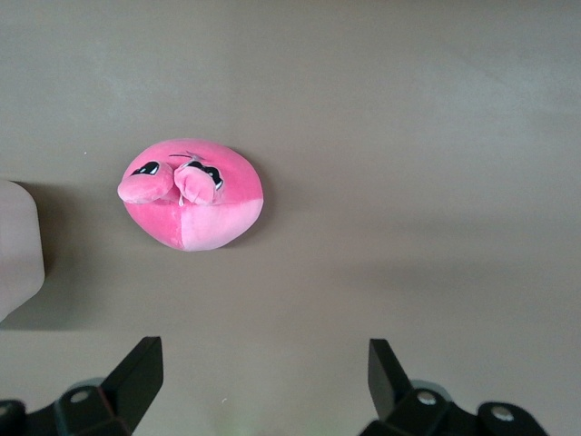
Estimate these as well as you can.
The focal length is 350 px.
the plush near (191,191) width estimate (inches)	6.2
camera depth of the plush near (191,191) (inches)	14.5
